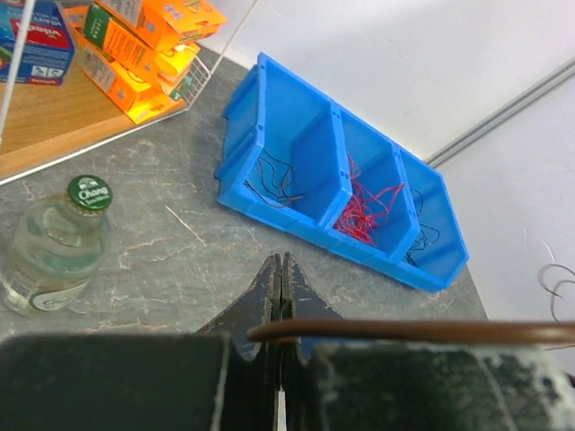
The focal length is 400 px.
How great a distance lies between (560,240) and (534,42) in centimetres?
43.1

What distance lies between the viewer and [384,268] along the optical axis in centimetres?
66.4

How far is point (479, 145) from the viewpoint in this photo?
105.5 centimetres

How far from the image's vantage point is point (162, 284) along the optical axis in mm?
439

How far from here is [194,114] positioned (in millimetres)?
610

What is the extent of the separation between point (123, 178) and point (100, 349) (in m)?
0.480

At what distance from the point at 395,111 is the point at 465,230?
35.5 centimetres

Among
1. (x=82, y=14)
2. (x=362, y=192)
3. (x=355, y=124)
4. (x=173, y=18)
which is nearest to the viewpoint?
(x=173, y=18)

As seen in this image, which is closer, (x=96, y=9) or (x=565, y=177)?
(x=96, y=9)

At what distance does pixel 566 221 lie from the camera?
85.4 centimetres

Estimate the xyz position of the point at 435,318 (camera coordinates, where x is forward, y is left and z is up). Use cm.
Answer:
(75.0, -27.6, -19.4)

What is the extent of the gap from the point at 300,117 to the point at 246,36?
0.208 meters

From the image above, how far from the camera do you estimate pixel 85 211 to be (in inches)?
9.83

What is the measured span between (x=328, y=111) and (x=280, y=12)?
223 mm

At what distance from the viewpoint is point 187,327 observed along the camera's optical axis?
0.432 meters

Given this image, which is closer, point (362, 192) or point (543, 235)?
point (362, 192)

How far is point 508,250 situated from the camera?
3.044 ft

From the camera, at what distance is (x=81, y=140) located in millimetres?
452

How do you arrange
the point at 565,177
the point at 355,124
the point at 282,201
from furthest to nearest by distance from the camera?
the point at 565,177
the point at 355,124
the point at 282,201

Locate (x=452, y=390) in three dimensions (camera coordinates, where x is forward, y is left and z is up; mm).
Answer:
(31, -13, -14)

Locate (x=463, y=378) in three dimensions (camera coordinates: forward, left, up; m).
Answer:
(0.032, -0.014, -0.013)

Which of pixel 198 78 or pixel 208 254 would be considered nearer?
pixel 208 254

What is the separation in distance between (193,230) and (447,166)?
2.779ft
